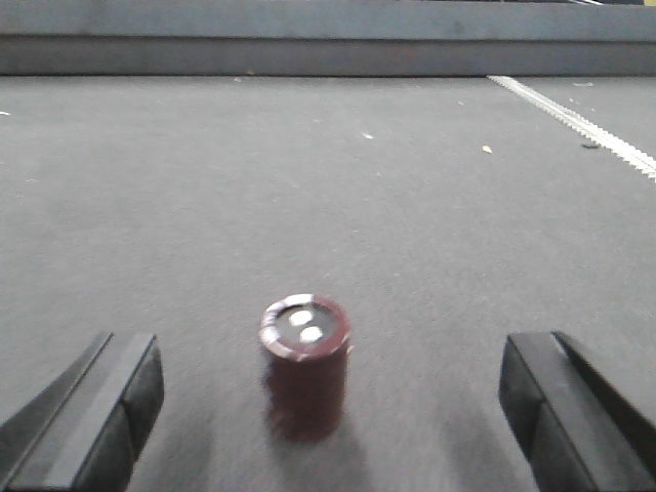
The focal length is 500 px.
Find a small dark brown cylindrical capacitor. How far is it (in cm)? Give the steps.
Position in the image: (303, 332)
Edge pixels: (304, 294), (304, 440)
Span in the image = 440 - 294 = 146 px
Real span ≈ 4.8 cm
Distance from the camera = focal length · real span / span in the image = 500 · 4.8 / 146 = 16.4 cm
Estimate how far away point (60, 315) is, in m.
0.215
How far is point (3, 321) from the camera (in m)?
0.208
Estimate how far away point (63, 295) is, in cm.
22.8
